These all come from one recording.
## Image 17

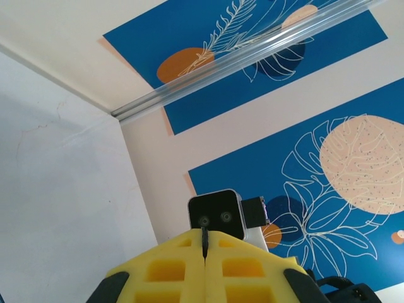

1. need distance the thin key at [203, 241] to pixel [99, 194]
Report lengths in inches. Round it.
About 17 inches
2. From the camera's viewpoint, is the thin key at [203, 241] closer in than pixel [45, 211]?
Yes
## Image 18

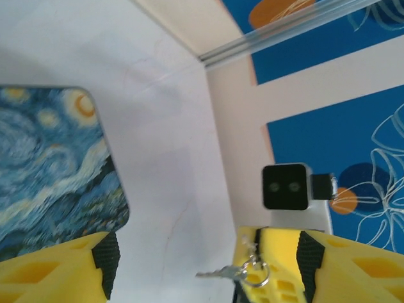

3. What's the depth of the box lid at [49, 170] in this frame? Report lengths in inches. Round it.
About 7 inches
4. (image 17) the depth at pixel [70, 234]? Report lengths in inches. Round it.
About 14 inches
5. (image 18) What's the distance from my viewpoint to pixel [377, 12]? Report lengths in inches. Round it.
About 23 inches
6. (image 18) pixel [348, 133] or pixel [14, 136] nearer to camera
Pixel [14, 136]
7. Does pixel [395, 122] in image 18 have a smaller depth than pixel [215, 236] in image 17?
No
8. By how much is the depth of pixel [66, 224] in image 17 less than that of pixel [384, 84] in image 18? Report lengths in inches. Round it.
8 inches
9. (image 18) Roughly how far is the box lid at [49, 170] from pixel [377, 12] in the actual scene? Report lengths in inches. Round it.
About 29 inches
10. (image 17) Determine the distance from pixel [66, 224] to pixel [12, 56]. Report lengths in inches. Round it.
About 12 inches
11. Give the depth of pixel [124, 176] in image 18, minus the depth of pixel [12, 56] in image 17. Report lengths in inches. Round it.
-3 inches
